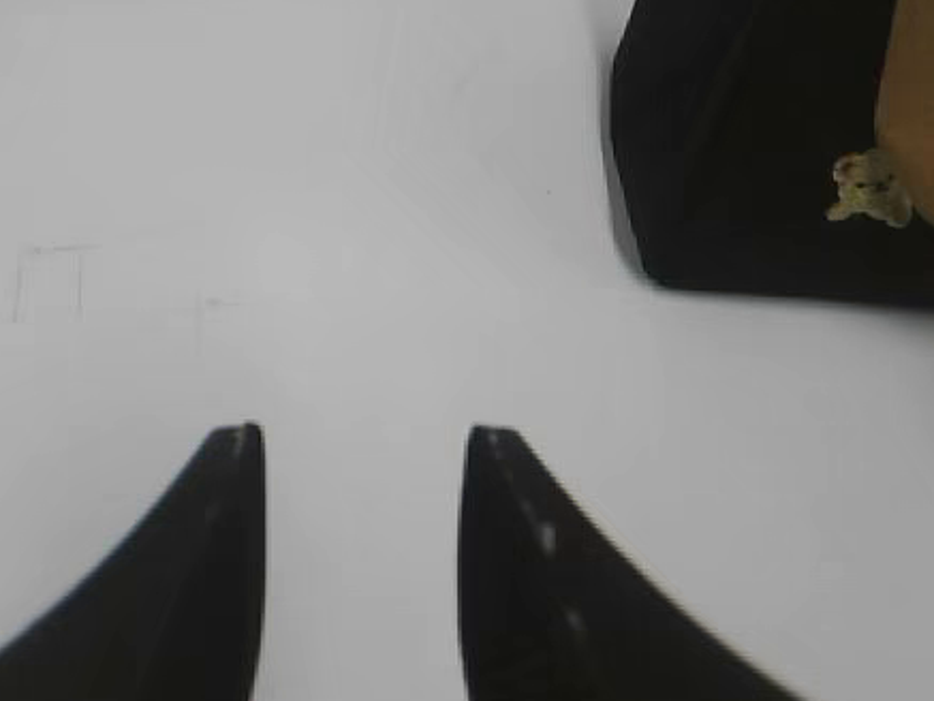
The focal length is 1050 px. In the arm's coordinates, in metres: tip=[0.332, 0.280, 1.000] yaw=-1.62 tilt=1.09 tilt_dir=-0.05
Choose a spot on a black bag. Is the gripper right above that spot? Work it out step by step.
Black bag: pixel (770, 63)
Spot straight below the gripper: below the image
Offset right in the image ≈ 0.115 m
Offset up in the image ≈ 0.175 m
Image right, in the arm's axes = (cos(yaw), sin(yaw)) = (cos(-1.62), sin(-1.62)) = (-0.049, -0.999)
Image up, in the arm's axes = (-sin(yaw), cos(yaw)) = (0.999, -0.049)
Move = offset right · image right + offset up · image up = 0.115 · (-0.049, -0.999) + 0.175 · (0.999, -0.049) = (0.169, -0.123) m
Target = tip + move = (0.332, 0.280) + (0.169, -0.123) = (0.501, 0.157) m
Distance to move = √(0.169² + (-0.123)²) = 0.209 m
Lined up (within 0.02 m)? 0.209 ≥ 0.02, so no
